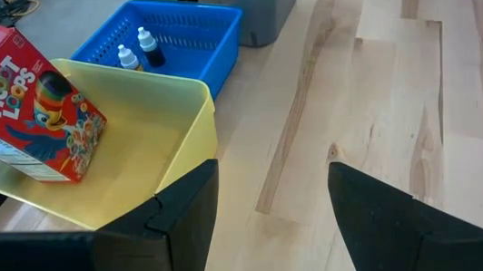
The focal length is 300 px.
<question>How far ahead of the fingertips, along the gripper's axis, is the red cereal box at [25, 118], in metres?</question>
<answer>Approximately 0.109 metres.</answer>
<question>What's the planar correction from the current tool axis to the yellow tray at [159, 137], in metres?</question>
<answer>0.098 metres to the left / 0.058 metres down.</answer>
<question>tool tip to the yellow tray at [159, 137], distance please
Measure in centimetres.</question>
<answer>Approximately 20.3 centimetres.</answer>
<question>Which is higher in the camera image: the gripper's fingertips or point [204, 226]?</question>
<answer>The gripper's fingertips.</answer>
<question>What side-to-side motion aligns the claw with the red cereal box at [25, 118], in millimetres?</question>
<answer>177 millimetres to the left.</answer>
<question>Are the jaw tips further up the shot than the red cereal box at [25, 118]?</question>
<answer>No.</answer>
